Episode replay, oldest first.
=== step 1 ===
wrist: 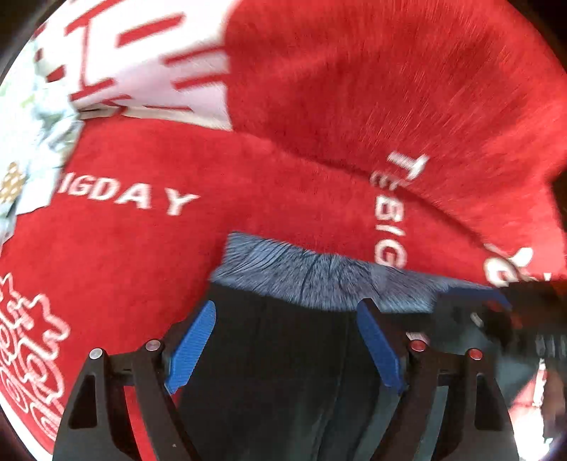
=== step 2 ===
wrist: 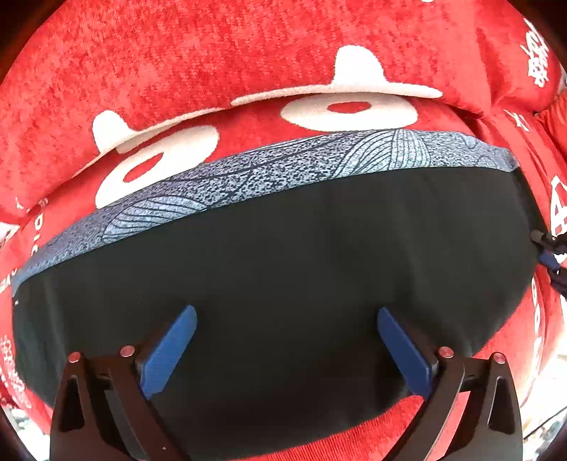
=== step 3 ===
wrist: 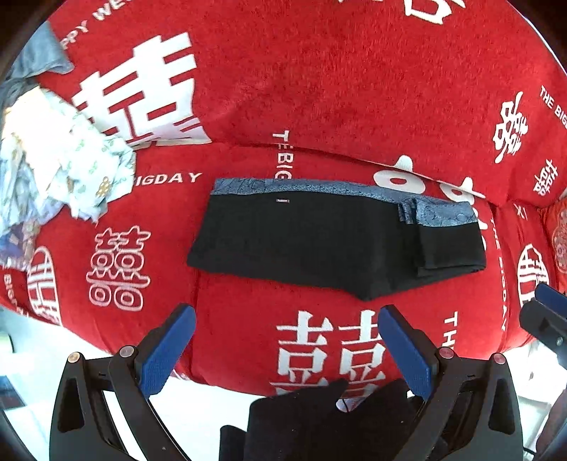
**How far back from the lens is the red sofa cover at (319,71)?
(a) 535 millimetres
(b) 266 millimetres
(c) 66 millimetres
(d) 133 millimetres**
(b)

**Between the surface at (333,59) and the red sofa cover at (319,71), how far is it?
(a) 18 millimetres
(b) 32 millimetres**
(b)

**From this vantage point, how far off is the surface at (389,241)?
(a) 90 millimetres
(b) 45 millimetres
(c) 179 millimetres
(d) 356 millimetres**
(d)

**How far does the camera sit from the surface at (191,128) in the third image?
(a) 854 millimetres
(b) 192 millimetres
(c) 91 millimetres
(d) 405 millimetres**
(d)

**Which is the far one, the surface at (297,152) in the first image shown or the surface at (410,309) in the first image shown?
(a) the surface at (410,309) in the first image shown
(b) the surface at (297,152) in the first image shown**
(b)

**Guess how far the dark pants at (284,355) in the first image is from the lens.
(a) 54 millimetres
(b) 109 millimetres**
(b)

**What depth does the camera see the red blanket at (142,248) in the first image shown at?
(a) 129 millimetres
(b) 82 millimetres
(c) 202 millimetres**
(a)

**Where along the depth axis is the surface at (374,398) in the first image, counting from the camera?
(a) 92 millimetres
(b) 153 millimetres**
(a)

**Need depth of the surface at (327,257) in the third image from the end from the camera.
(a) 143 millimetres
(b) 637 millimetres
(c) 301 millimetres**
(a)

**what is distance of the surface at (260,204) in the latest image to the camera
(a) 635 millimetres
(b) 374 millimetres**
(b)

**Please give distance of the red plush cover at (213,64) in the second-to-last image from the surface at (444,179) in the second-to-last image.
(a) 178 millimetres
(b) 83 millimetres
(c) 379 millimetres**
(a)

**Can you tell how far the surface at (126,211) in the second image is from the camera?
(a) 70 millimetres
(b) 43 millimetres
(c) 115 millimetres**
(c)

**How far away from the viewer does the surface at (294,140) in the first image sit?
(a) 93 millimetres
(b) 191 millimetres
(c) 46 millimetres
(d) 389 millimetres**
(b)

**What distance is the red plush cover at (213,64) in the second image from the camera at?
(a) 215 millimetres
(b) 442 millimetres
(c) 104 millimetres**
(c)

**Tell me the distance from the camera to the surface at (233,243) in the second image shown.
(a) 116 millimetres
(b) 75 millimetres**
(a)

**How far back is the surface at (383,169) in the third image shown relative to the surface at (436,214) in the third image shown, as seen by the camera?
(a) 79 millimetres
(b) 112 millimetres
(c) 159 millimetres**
(a)

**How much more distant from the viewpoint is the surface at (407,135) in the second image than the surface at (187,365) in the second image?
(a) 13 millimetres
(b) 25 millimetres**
(b)

